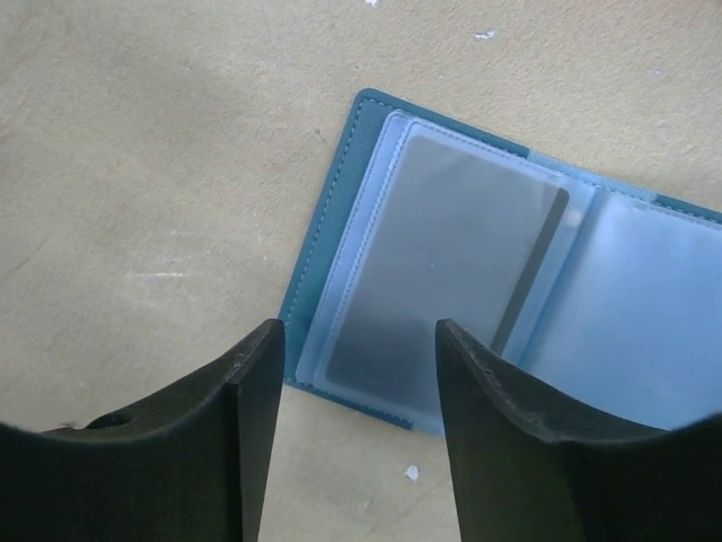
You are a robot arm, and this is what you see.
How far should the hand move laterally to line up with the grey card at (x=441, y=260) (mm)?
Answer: 27 mm right
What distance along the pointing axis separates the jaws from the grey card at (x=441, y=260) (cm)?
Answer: Around 2.7 cm
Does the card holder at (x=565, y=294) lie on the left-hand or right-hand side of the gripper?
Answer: Right
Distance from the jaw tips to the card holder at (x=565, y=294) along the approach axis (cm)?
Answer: Around 1.7 cm
